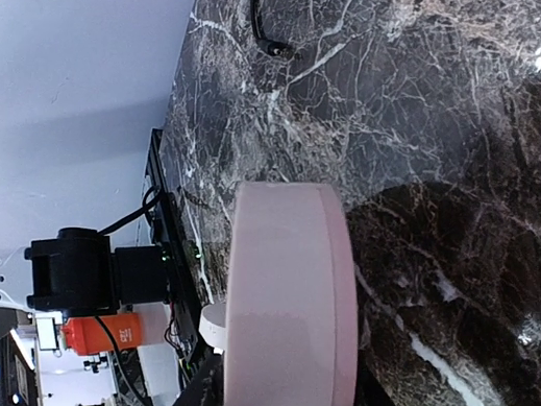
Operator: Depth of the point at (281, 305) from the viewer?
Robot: It's roughly 0.077 metres from the lens.
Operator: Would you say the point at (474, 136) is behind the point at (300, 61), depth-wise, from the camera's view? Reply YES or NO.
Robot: NO
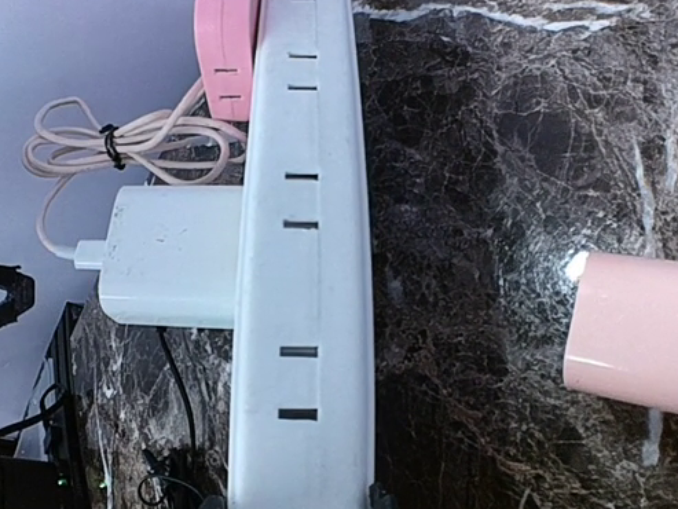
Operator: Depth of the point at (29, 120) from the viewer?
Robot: It's roughly 0.337 metres from the lens.
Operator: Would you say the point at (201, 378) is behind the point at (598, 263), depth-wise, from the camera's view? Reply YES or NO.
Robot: YES
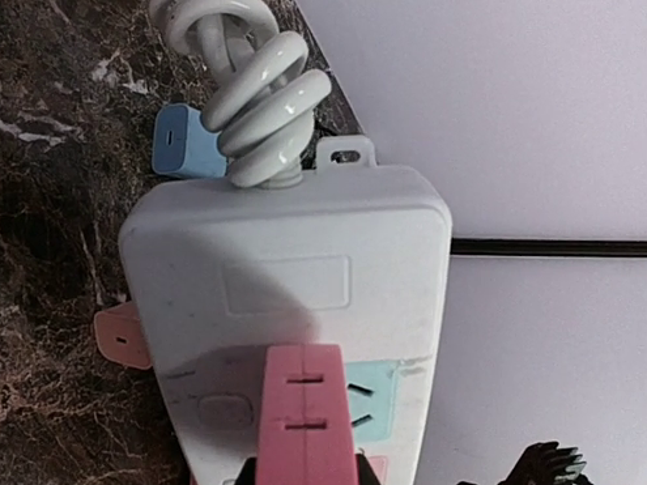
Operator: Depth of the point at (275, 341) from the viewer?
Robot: It's roughly 0.108 metres from the lens.
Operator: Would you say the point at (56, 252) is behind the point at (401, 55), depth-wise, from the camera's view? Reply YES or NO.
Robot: NO
